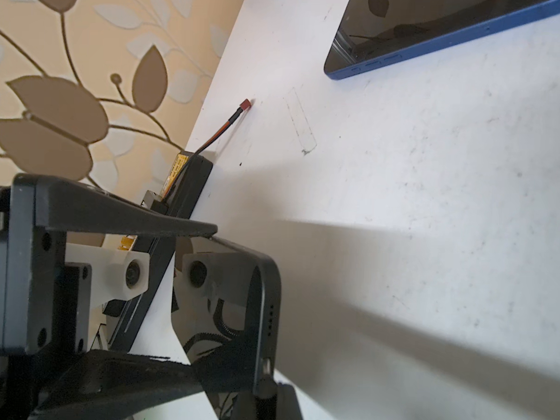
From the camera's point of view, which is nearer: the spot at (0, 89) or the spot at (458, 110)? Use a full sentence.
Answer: In the comparison between the spot at (0, 89) and the spot at (458, 110), the closer to the camera is the spot at (458, 110).
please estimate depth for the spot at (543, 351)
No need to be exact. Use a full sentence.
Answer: The spot at (543, 351) lies at roughly 9cm from the camera.
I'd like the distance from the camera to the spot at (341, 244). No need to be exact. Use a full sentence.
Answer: The spot at (341, 244) is at a depth of 17cm.
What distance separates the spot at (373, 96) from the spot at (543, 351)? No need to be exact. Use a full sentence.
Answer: Between the spot at (373, 96) and the spot at (543, 351), the distance is 14cm.
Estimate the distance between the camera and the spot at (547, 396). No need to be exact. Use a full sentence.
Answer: The photo places the spot at (547, 396) at a depth of 9cm.
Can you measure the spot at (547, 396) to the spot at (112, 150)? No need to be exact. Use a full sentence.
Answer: The spot at (112, 150) lies at a distance from the spot at (547, 396) of about 59cm.
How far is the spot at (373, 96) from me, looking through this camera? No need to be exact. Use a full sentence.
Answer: The range from the camera to the spot at (373, 96) is 19cm.
